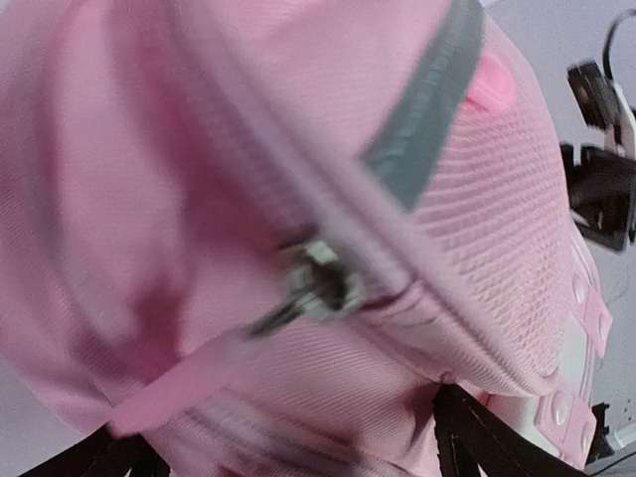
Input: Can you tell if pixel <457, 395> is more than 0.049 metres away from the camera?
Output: yes
